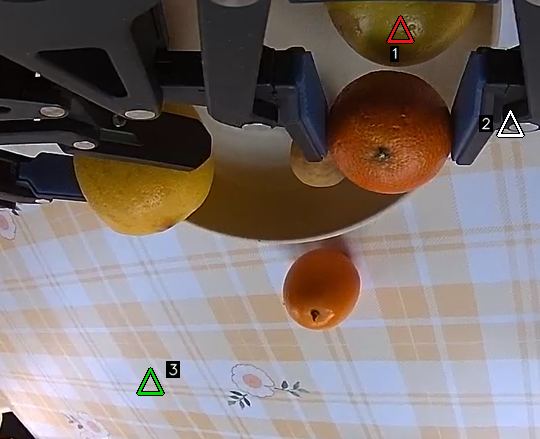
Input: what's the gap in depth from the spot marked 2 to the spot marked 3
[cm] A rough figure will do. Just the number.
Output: 29
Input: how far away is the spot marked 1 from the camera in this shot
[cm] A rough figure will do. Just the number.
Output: 15
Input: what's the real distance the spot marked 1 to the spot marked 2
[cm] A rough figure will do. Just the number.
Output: 6
